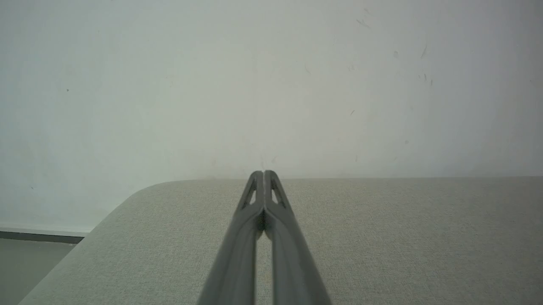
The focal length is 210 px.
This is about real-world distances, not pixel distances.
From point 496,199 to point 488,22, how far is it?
16.44 inches

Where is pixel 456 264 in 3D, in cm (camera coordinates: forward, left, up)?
(21.8, -20.5, -13.0)

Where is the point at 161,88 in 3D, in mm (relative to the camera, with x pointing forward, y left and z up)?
(523, 275, 147)

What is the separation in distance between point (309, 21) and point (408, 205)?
1.356 ft

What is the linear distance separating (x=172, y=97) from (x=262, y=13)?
298 millimetres

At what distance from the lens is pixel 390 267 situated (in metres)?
0.23

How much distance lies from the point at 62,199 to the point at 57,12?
588 millimetres

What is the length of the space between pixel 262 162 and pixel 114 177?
47.2 cm

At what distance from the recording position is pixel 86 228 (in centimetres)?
73.6

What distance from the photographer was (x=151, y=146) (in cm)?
59.7

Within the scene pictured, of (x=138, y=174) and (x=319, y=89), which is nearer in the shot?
(x=319, y=89)

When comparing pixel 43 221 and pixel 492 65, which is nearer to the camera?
pixel 492 65

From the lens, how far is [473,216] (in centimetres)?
27.7

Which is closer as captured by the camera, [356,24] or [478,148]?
[356,24]

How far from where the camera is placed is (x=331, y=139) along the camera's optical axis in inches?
22.50

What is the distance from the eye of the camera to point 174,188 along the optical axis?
0.46 m

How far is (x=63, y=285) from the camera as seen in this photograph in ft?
0.85

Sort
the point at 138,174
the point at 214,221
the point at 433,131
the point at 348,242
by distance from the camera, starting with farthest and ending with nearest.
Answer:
1. the point at 138,174
2. the point at 433,131
3. the point at 214,221
4. the point at 348,242

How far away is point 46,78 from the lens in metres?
0.51

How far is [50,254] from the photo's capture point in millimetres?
706

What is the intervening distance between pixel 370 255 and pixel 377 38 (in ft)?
1.49

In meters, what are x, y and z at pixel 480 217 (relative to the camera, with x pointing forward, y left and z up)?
(0.273, -0.290, -0.098)

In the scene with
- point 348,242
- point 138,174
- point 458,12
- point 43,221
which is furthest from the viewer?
point 43,221
